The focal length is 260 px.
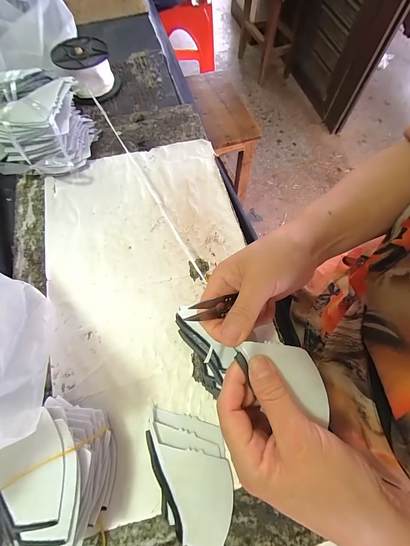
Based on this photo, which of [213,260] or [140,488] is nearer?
[140,488]

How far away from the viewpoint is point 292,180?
4.465 ft

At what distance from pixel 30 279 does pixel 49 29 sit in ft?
1.510

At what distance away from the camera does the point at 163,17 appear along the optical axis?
1079 millimetres

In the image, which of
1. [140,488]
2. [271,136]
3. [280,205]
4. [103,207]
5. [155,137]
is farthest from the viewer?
[271,136]

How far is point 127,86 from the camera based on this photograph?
48.2 cm

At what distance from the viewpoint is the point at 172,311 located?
30.3 cm

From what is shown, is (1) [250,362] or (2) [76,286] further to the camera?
(2) [76,286]

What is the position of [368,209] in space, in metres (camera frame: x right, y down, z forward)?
(0.166, -0.065, 0.262)

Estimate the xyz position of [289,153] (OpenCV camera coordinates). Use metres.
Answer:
(0.476, -0.674, 1.441)

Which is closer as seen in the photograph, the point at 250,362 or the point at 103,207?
the point at 250,362

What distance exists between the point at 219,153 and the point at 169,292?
614mm

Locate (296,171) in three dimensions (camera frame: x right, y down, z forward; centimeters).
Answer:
(48.8, -54.3, 137.8)

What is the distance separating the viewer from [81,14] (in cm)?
63.8

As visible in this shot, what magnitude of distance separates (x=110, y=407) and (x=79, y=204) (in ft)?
0.881

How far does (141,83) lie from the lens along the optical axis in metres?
0.486

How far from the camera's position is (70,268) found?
325mm

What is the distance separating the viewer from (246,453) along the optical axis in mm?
171

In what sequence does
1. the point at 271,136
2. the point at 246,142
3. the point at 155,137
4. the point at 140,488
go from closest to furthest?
the point at 140,488
the point at 155,137
the point at 246,142
the point at 271,136

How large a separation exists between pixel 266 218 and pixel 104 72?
0.950 metres

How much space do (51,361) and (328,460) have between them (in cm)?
27.3

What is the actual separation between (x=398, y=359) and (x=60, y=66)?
0.604m

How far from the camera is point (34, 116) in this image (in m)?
0.322
